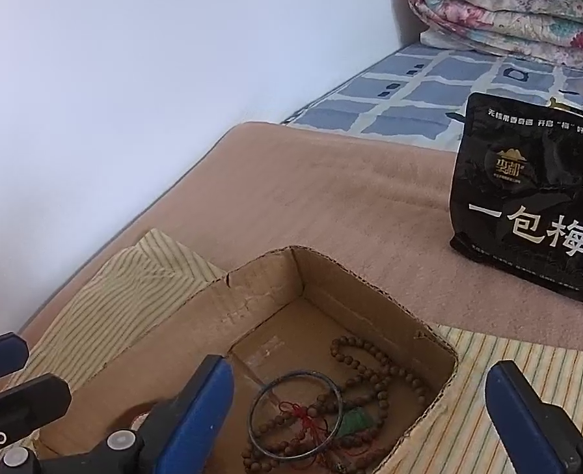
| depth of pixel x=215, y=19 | 54.5 centimeters. |
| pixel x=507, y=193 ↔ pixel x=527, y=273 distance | 7.8 centimeters. |
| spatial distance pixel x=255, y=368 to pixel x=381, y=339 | 10.0 centimeters. |
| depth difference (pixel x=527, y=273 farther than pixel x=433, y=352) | 8.3 centimeters. |
